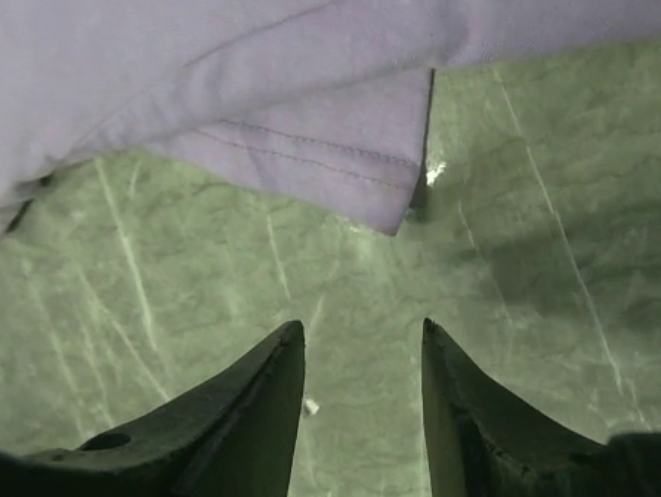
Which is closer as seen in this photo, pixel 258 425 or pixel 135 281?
pixel 258 425

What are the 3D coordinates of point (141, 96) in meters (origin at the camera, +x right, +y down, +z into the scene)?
(-0.056, -0.045, 0.180)

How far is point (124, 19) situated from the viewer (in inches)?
6.92

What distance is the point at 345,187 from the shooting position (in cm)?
15.9

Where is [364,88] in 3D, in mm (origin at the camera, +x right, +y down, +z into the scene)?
(9, -40, 145)

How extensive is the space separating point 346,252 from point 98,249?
0.407 ft

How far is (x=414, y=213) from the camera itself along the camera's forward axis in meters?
0.155

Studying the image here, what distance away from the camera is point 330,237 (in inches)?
6.92

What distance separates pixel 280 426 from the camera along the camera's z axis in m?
0.116

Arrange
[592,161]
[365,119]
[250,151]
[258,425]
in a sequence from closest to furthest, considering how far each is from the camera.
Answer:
1. [258,425]
2. [592,161]
3. [365,119]
4. [250,151]

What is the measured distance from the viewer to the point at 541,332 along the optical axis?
0.150 m

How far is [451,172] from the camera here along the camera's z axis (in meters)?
0.144

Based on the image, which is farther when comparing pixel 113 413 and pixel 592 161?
pixel 113 413

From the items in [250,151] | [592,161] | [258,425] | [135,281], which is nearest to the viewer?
[258,425]

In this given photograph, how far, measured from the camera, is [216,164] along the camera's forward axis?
0.183m

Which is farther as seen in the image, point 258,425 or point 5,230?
point 5,230

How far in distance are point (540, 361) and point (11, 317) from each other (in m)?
0.288

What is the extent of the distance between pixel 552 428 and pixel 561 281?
69mm

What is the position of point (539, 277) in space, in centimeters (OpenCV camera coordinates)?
(5.3, 0.7, 14.4)

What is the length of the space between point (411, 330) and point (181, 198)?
0.299 feet

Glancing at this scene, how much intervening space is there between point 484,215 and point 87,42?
13.6 centimetres

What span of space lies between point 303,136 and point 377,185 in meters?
0.025

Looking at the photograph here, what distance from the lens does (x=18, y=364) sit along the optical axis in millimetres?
354
